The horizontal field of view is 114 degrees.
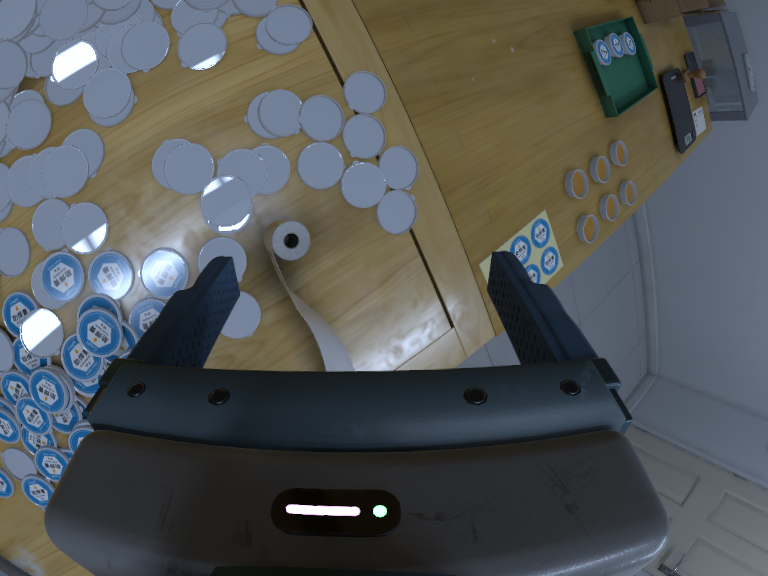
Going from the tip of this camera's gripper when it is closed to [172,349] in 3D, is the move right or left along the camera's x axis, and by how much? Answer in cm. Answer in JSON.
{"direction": "left", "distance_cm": 5.4}

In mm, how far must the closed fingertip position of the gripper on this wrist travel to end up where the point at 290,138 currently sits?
292

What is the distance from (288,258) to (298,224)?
3.4cm

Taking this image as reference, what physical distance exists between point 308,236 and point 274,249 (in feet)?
0.12

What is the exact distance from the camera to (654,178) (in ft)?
2.39

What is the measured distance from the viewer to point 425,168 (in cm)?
46.8

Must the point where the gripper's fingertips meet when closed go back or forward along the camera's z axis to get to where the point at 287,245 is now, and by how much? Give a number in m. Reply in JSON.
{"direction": "forward", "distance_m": 0.231}

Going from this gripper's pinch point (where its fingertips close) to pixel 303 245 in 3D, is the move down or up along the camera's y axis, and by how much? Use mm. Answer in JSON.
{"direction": "up", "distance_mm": 35}

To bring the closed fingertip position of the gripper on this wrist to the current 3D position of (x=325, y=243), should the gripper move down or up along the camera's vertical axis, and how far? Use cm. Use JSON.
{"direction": "up", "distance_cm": 4.4}

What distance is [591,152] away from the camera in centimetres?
60.6

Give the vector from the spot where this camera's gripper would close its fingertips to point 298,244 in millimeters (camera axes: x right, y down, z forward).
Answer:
(-74, -36, 203)

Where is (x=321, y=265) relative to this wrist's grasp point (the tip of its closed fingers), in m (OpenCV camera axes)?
(-0.062, -0.019, 0.271)

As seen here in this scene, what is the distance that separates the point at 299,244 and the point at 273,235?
0.03m

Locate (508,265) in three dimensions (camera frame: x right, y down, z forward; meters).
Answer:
(0.049, -0.009, 0.147)

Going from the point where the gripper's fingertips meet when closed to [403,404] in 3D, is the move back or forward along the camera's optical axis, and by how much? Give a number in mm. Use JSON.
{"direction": "back", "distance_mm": 94}

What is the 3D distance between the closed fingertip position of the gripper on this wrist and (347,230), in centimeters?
28.5

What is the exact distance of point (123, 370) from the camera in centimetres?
7.4

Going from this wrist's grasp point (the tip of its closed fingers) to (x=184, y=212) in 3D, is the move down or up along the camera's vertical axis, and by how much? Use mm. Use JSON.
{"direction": "up", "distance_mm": 72}

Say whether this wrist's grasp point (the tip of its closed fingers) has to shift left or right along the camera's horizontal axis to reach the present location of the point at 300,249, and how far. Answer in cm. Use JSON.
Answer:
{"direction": "left", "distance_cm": 7.2}

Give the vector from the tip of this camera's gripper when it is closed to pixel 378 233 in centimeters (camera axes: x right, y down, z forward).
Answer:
(0.3, -5.9, 29.4)
